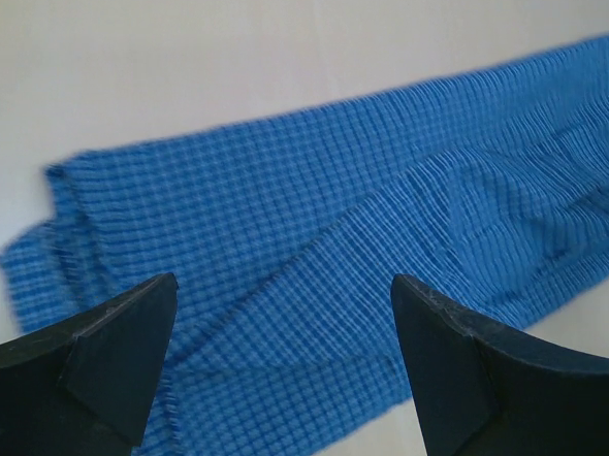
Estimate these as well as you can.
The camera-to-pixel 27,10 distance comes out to 257 millimeters.
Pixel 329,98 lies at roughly 329 millimeters from the camera.
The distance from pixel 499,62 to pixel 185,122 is 316 millimeters.
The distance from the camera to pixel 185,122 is 285 millimeters.
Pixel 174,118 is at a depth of 283 millimeters.
